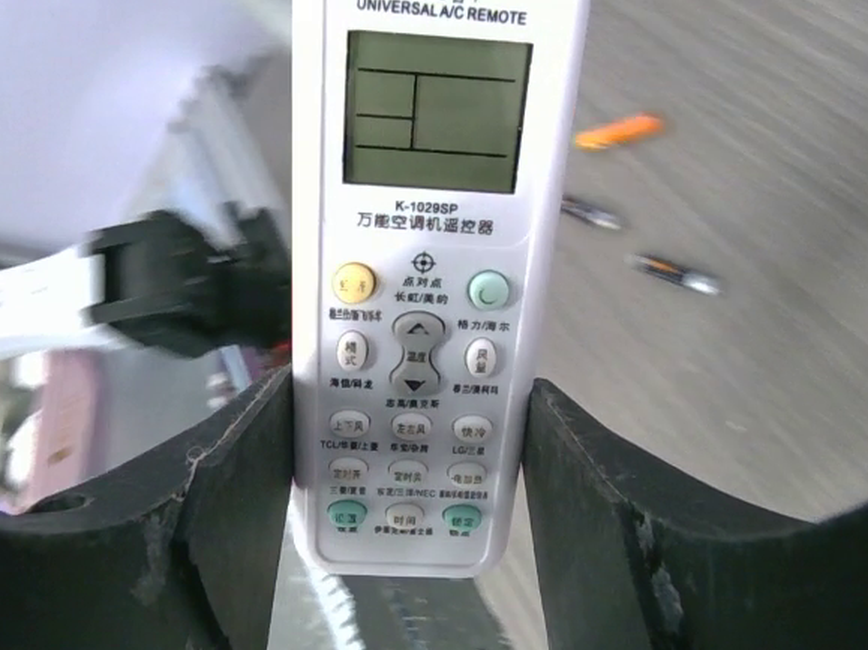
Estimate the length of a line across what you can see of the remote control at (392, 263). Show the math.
Physical span ~ 4.6 cm
Endpoints: (294, 263), (549, 263)
Apparent span = 549 - 294 = 255 px
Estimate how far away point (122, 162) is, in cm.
71.4
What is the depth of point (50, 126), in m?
0.645
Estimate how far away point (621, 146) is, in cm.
35.0
